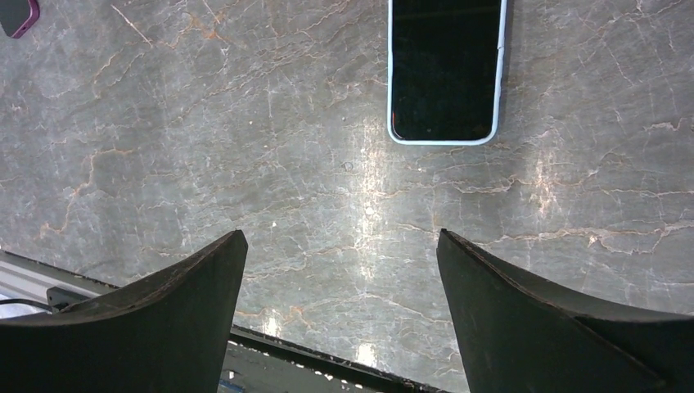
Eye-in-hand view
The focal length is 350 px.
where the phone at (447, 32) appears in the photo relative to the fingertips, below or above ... above
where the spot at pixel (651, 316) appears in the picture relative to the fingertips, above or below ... below
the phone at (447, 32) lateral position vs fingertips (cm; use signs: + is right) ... 7
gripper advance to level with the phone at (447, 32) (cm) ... 15
